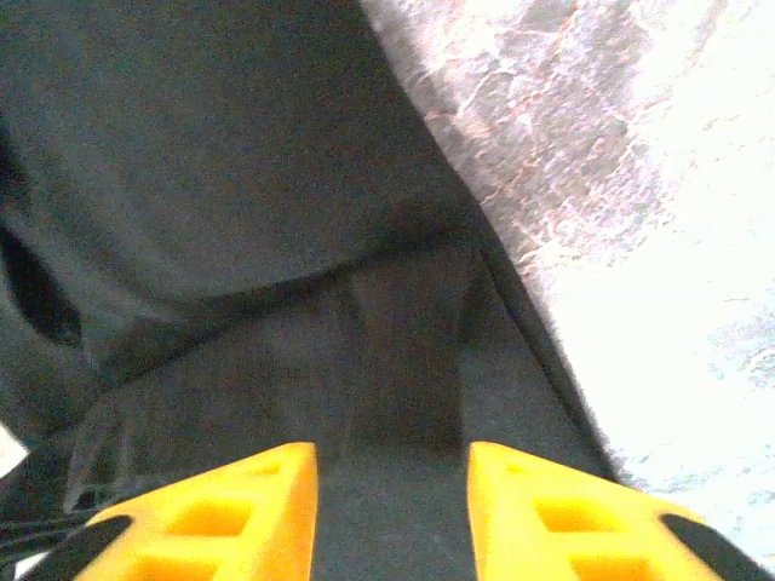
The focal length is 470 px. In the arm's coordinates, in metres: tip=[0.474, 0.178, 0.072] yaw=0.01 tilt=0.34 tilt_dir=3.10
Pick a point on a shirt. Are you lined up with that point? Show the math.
Shirt: pixel (303, 194)
Spot straight below the gripper: (429, 388)
Error right in the image ~ -0.039 m
Error up in the image ~ 0.042 m
Image right, in the arm's axes = (cos(yaw), sin(yaw)) = (cos(0.01), sin(0.01)) = (1.000, 0.010)
Image up, in the arm's axes = (-sin(yaw), cos(yaw)) = (-0.010, 1.000)
Move = error right * image right + error up * image up = -0.039 * (1.000, 0.010) + 0.042 * (-0.010, 1.000) = (-0.039, 0.042) m
New position = tip + move = (0.474, 0.178) + (-0.039, 0.042) = (0.435, 0.220) m
Distance to move = sqrt((-0.039)**2 + 0.042**2) = 0.057 m
Lined up (within 0.02 m)? 0.057 >= 0.02, so no
